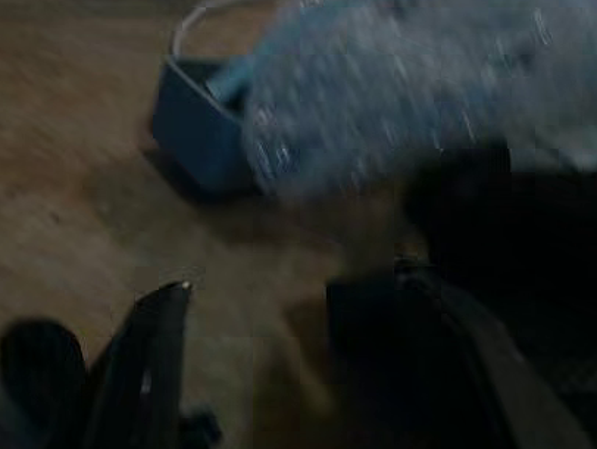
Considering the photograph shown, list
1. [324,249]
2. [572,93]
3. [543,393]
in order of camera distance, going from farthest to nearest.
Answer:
[324,249], [572,93], [543,393]

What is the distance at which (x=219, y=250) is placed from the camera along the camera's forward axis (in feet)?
0.618

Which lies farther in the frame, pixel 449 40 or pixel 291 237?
pixel 291 237

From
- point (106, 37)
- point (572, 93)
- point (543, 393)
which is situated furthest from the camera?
point (106, 37)

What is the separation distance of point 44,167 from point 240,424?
4.60 inches

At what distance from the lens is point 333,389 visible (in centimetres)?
15.6

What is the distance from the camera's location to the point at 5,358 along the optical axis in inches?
4.95

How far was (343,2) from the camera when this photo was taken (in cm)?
16.9

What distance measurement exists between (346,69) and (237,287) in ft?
0.229

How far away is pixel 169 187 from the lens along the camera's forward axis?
0.678 feet

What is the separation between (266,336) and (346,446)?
38mm

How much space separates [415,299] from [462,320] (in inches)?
0.70

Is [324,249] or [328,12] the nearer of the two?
[328,12]

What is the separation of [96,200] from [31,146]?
38 mm

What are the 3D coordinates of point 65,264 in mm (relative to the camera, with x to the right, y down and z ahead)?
(-69, 12, 173)

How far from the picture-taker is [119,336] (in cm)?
8.7

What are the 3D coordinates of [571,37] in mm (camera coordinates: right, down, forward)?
(60, -41, 137)

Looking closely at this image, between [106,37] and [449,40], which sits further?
[106,37]

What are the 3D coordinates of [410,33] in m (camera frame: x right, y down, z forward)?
(0.028, -0.049, 0.155)

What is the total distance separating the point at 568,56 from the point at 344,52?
52mm

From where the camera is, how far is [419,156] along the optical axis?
148mm

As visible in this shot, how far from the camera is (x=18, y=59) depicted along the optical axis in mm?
250

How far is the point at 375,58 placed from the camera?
0.500 ft
